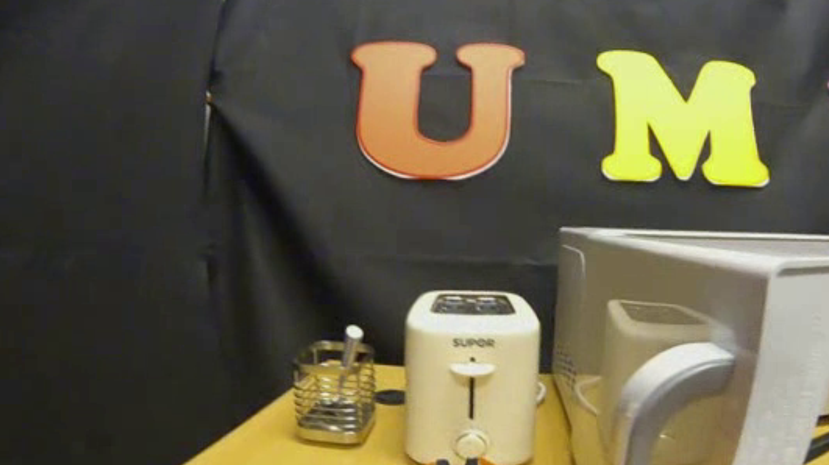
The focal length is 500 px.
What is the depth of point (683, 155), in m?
0.828
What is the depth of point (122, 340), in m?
0.674
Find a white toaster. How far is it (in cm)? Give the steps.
Location: (475, 330)
Opposite edges: (406, 378), (537, 378)
Size in the image = 537 - 406 = 131 px
True size ≈ 11.3 cm
Depth = focal length × true size / size in the image = 500 × 11.3 / 131 = 43.1 cm
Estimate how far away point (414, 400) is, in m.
0.414
